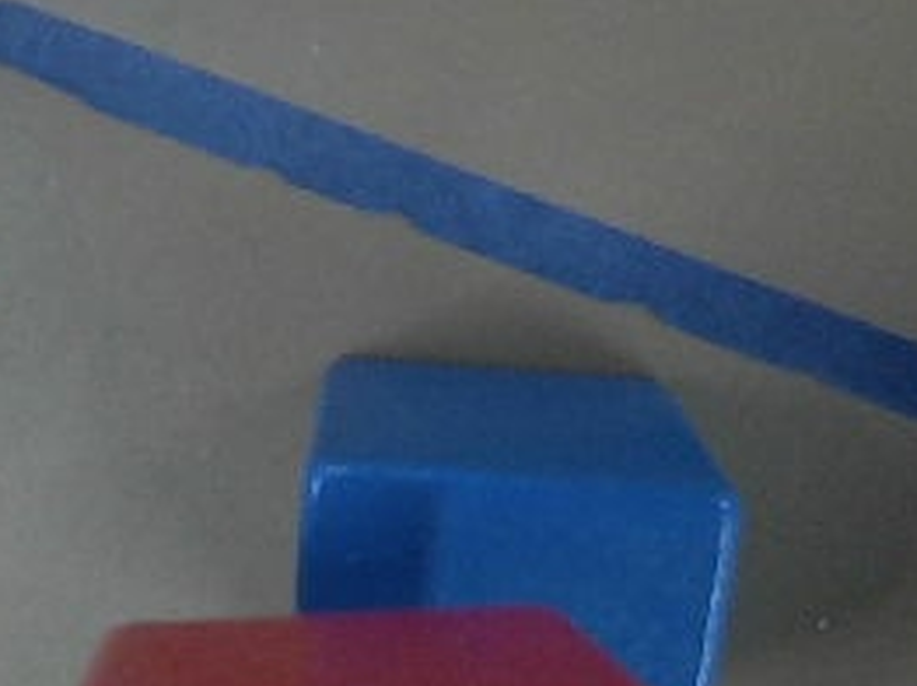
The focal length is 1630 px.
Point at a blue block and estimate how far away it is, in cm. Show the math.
Pixel: (463, 488)
Edge pixels: (305, 499), (730, 586)
Span in pixels = √((730 − 305)² + (586 − 499)²) = 434 px
Real span ≈ 4.9 cm
Depth = focal length × real span ÷ span in pixels = 1630 × 4.9 ÷ 434 = 18.4 cm
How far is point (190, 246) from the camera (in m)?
0.226
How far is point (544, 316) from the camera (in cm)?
22.5
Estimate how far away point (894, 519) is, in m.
0.232
